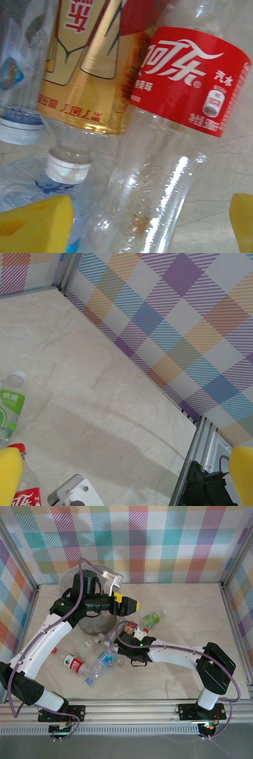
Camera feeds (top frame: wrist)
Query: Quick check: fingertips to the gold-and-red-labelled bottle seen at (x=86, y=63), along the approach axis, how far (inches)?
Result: 2.1 inches
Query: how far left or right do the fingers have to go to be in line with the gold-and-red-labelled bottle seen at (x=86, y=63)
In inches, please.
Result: 1.4 inches left
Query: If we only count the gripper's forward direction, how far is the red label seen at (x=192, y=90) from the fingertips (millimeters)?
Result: 31 millimeters
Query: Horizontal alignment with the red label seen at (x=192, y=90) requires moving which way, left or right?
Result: right
